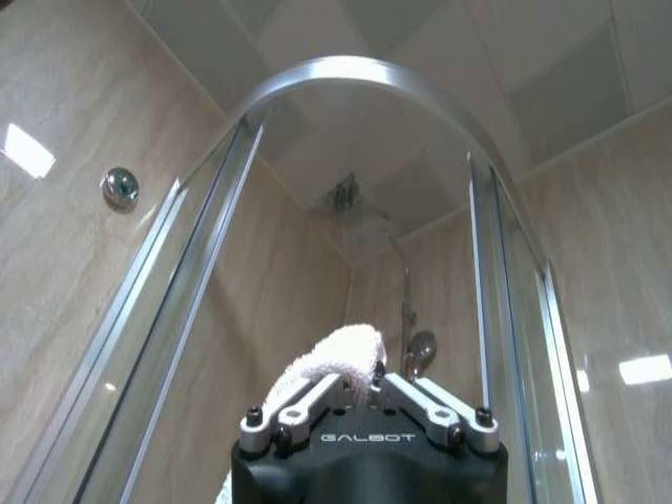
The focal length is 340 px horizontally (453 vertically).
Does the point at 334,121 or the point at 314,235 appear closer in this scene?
the point at 334,121

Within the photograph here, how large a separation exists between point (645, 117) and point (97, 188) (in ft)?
5.262

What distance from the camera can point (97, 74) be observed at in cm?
102.1

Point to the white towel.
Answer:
[319,366]

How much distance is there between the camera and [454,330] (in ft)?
3.825

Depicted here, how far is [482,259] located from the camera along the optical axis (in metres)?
0.733

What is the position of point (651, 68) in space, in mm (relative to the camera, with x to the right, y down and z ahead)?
(874, -395, 954)

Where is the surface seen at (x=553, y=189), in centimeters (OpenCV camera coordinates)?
(71.5, -16.8, 113.2)

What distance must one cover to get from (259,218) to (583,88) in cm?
114.3

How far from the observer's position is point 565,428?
795mm

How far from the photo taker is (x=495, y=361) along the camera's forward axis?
0.618m

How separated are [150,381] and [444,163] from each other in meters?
1.094

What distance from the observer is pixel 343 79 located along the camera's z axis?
723 mm

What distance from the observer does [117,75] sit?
3.506 feet

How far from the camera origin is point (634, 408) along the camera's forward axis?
755 millimetres

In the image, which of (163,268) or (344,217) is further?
(344,217)

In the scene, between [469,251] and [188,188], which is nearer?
[188,188]

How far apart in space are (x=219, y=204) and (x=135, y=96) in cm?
62.6
